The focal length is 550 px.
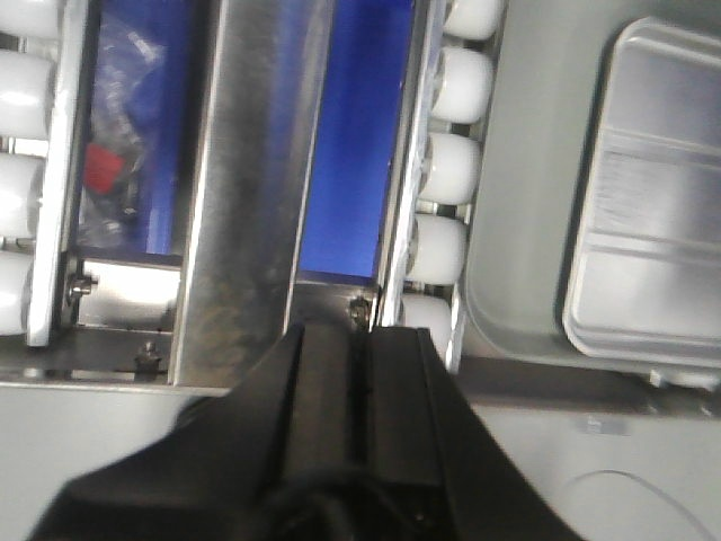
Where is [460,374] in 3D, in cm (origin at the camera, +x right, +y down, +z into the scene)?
(5.1, 5.9, 25.5)

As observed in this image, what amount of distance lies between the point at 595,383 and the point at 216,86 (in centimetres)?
22.6

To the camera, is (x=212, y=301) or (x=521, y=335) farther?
(x=521, y=335)

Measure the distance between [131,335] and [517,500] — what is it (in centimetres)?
19.8

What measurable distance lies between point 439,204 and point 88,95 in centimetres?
14.4

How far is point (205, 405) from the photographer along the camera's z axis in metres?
0.085

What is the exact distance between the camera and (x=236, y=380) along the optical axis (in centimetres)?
20.2

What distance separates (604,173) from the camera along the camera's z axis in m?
0.265

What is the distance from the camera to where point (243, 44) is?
195 mm

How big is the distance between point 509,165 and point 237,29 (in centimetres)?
13.6

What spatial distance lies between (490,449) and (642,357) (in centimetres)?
23.5

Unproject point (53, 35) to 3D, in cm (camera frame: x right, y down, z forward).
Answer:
(-10.8, -7.8, 20.7)

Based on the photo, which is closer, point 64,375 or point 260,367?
point 260,367

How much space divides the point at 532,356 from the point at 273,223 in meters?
0.140

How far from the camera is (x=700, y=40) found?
27.0cm

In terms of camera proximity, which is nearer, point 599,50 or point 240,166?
point 240,166

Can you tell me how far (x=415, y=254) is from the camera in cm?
23.3

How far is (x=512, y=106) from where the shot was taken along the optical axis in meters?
0.255

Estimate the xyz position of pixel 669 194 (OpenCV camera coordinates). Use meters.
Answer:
(0.158, -0.025, 0.276)

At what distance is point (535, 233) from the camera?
265 millimetres

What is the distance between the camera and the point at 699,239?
28.4 cm

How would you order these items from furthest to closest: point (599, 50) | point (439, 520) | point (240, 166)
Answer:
point (599, 50), point (240, 166), point (439, 520)

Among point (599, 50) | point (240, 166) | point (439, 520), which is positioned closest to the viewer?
point (439, 520)
